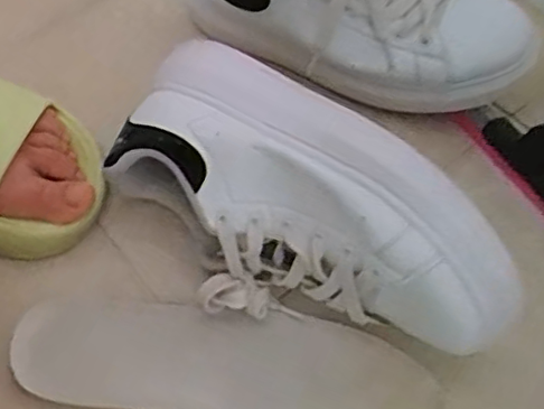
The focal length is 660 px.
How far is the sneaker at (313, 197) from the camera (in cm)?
40.1
